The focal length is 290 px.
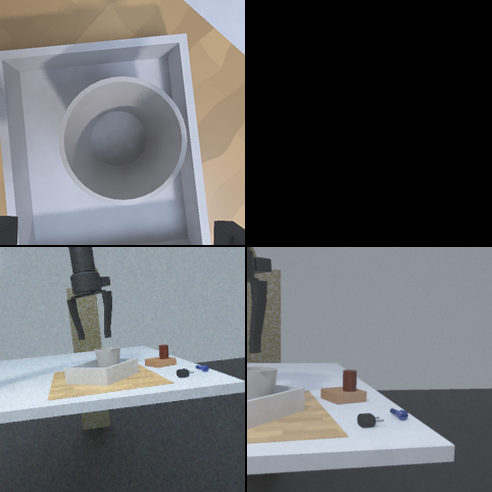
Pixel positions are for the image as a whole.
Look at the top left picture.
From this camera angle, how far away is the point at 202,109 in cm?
26.0

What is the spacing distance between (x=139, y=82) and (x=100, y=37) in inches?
4.11

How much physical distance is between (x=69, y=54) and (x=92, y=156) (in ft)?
0.26

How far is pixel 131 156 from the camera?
9.79 inches

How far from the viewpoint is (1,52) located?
8.26 inches

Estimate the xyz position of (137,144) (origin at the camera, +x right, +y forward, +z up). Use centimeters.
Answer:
(1.2, 24.9, -1.9)

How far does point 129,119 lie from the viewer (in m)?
0.25

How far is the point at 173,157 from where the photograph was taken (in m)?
0.18

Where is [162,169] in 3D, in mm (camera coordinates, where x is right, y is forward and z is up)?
(26, 189, -30)

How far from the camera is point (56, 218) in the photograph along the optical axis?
0.813 feet

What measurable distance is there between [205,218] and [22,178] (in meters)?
0.14

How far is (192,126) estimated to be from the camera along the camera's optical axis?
0.701 feet

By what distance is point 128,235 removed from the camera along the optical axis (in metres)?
0.25

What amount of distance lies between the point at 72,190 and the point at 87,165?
5.7cm
